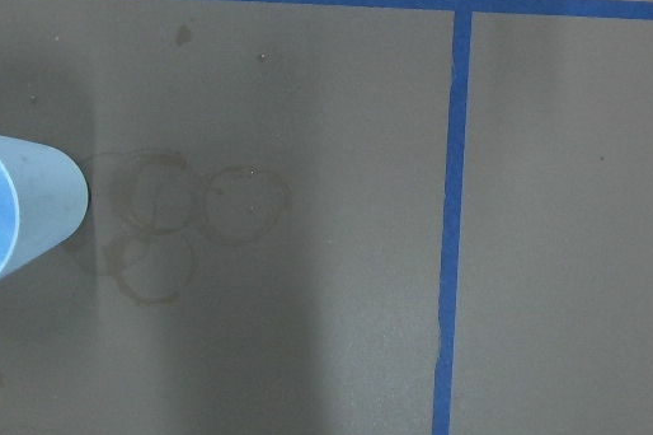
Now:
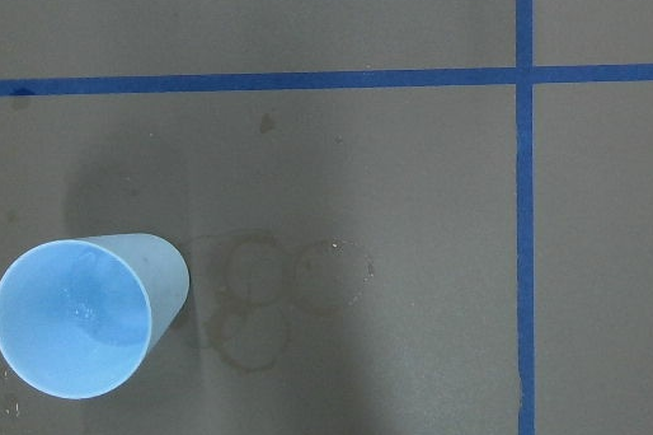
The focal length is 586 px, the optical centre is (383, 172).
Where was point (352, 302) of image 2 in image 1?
[265, 234]
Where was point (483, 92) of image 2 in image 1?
[418, 17]
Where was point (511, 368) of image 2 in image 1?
[430, 316]
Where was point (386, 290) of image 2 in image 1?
[302, 224]
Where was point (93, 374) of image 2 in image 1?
out of view
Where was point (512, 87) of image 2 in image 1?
[451, 13]
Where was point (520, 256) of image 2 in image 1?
[447, 196]
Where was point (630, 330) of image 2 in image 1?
[559, 282]
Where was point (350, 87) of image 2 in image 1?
[275, 1]
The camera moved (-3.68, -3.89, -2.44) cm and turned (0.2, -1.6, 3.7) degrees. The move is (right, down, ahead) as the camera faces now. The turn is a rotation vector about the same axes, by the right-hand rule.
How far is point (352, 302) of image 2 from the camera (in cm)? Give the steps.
Match in image 1: (265, 234)
Lens distortion: small
Without the rotation = (265, 234) rotated by (-0.2, 1.6, -3.7) degrees = (286, 243)
Parallax in x = 286 − 352 = -66 px
Pixels from centre = 286 − 383 = -97 px
Depth = (focal length × move right − pixels from centre × move ahead) / parallax = (586 × (-3.68) − (-97) × (-2.44)) / (-66) = (-2156.48 − 236.68) / (-66) = -2393.16 / (-66) = 36.3 cm
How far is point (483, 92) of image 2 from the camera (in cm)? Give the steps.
Match in image 1: (418, 17)
Lens distortion: small
Without the rotation = (418, 17) rotated by (-0.2, 1.6, -3.7) degrees = (424, 16)
Parallax in y = 16 − 92 = -76 px
Pixels from centre = 16 − 172 = -156 px
Depth = (focal length × move down − pixels from centre × move ahead) / parallax = (586 × (-3.89) − (-156) × (-2.44)) / (-76) = (-2279.54 − 380.64) / (-76) = -2660.18 / (-76) = 35.0 cm
